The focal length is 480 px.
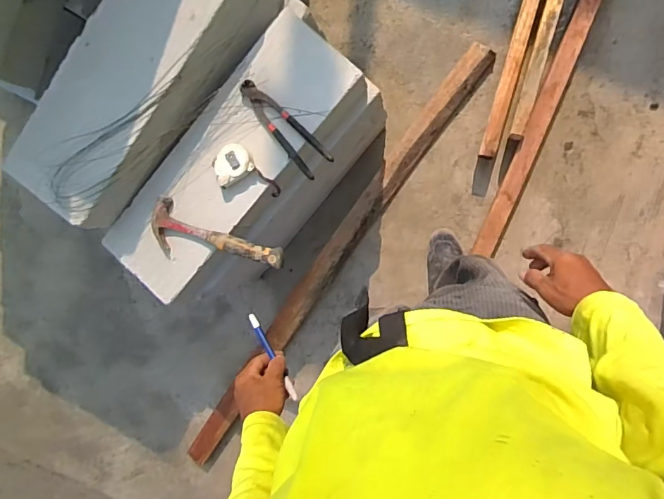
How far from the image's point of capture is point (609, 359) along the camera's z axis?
1.565ft

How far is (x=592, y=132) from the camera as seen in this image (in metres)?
1.286

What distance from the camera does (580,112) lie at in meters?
1.290

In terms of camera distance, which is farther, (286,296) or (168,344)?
(168,344)

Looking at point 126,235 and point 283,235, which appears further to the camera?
point 283,235

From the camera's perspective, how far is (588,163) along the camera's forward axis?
1.288 metres

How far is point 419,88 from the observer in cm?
137.7

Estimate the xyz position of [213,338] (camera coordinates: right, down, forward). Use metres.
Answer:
(-0.401, 0.301, 1.625)

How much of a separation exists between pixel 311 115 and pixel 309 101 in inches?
1.10

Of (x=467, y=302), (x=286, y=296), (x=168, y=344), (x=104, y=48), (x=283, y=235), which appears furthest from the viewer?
(x=168, y=344)

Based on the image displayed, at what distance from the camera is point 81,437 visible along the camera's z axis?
5.658 ft

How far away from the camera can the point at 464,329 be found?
503 mm

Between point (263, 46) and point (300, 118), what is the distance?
162mm

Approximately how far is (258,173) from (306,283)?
0.556 metres

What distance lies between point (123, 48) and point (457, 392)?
2.776ft

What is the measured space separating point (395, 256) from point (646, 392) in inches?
39.88

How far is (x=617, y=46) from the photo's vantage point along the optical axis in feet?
4.152

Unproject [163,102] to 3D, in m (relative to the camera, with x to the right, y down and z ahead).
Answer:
(-0.308, -0.269, 0.877)

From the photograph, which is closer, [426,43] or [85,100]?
[85,100]

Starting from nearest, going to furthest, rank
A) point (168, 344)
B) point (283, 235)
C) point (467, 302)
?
point (467, 302) < point (283, 235) < point (168, 344)

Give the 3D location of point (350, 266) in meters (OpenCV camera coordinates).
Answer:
(0.056, 0.049, 1.426)

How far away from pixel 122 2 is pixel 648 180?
51.36 inches

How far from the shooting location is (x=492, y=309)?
24.04 inches
